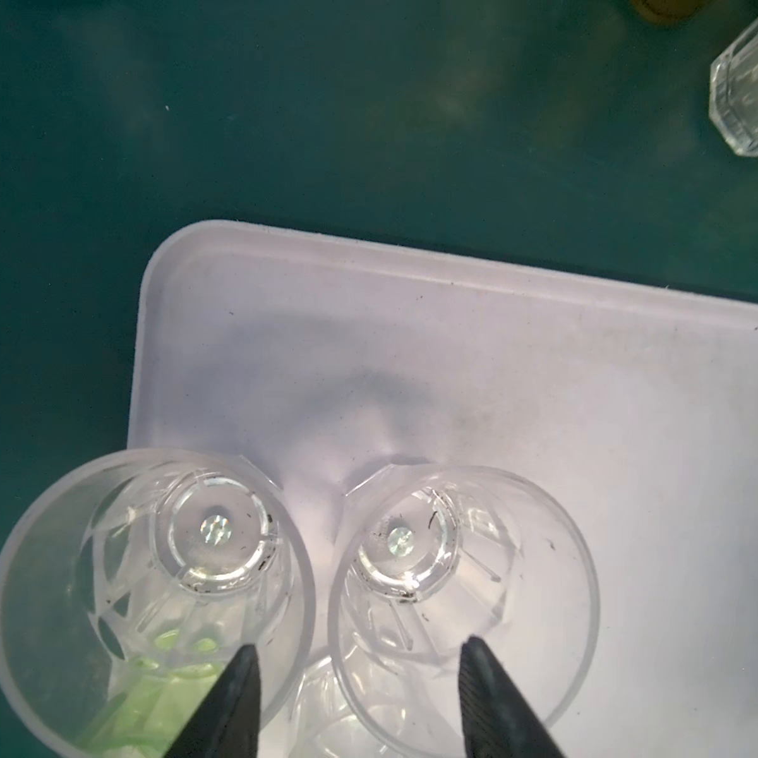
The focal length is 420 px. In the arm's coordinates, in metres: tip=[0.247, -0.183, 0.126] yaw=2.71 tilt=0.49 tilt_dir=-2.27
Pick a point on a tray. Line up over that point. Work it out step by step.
Tray: pixel (329, 356)
Spot straight below the gripper: (320, 529)
Gap right in the picture ~ 0.004 m
Gap up in the picture ~ 0.078 m
Picture right, in the arm's axes = (cos(yaw), sin(yaw)) = (cos(2.71), sin(2.71)) = (-0.908, 0.418)
Picture up, in the arm's axes = (-sin(yaw), cos(yaw)) = (-0.418, -0.908)
Move = gap right * picture right + gap up * picture up = 0.004 * (-0.908, 0.418) + 0.078 * (-0.418, -0.908) = (-0.036, -0.069) m
New position = tip + move = (0.247, -0.183) + (-0.036, -0.069) = (0.211, -0.252) m
Length of the move = sqrt((-0.036)**2 + (-0.069)**2) = 0.078 m
Lined up already (within 0.02 m)? 0.078 >= 0.02, so no
